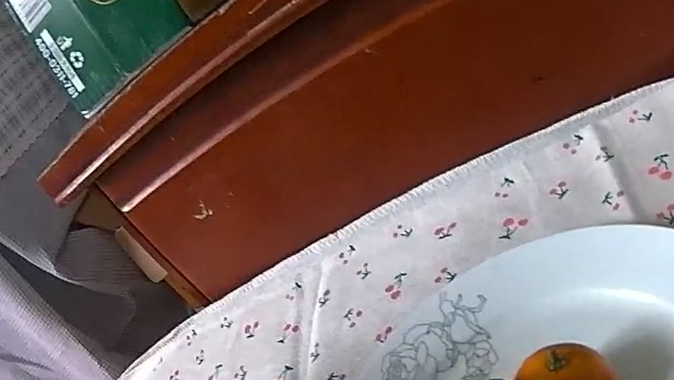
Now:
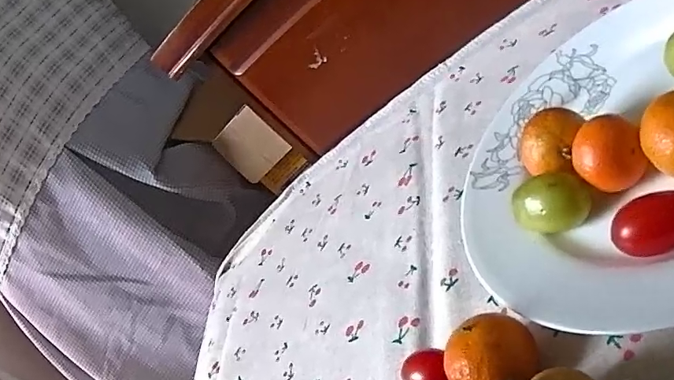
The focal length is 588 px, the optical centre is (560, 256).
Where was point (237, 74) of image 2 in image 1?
[123, 210]
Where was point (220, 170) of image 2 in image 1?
[123, 262]
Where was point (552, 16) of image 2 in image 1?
[453, 208]
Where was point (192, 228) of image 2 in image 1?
[91, 321]
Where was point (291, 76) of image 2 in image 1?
[178, 220]
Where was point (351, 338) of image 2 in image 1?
out of view
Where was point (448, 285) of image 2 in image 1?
out of view
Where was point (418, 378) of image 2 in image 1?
out of view
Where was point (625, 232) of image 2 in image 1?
out of view
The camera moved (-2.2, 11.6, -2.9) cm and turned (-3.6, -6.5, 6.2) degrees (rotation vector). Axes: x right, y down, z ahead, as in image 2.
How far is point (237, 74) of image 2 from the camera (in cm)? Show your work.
In image 1: (123, 210)
Lens distortion: too large to triangulate
Depth: about 38.0 cm
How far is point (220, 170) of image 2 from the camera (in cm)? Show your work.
In image 1: (123, 262)
Lens distortion: too large to triangulate
Depth: about 56.5 cm
